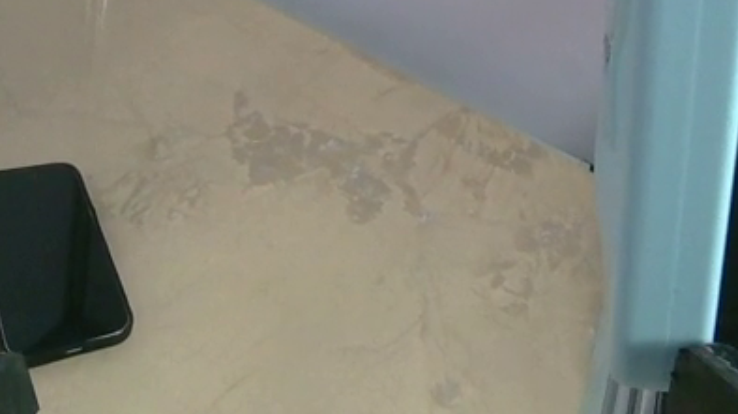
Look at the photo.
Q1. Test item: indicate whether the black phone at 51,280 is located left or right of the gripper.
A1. I'd say left.

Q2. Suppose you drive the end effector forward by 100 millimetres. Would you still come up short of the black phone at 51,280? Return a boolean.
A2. True

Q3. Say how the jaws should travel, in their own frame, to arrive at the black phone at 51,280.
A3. Shift 181 millimetres to the left, 203 millimetres down and 291 millimetres forward.

